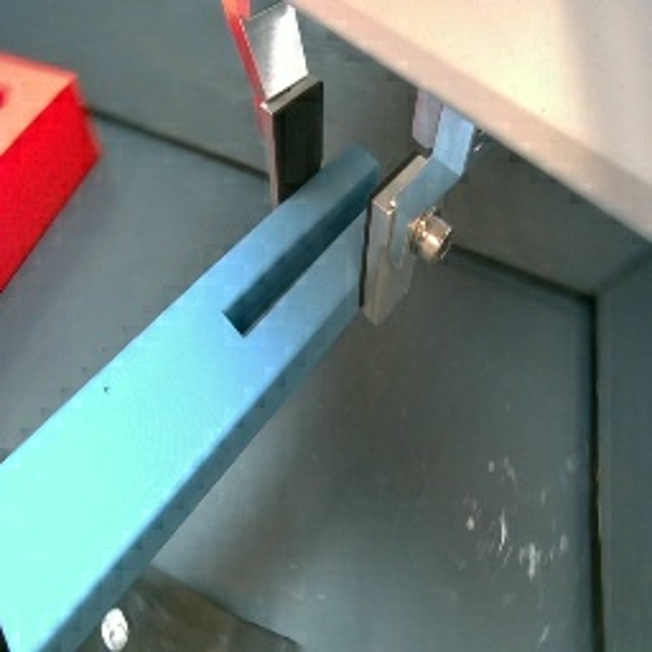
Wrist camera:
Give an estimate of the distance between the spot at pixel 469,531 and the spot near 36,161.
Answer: 31.7 cm
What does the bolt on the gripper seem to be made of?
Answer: It seems to be made of shiny metal.
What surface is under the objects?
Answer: A dark grey, scuffed flat surface
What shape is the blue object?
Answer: It is a long, straight bar with a narrow slot cut into one end.
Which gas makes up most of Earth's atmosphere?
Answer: Nitrogen
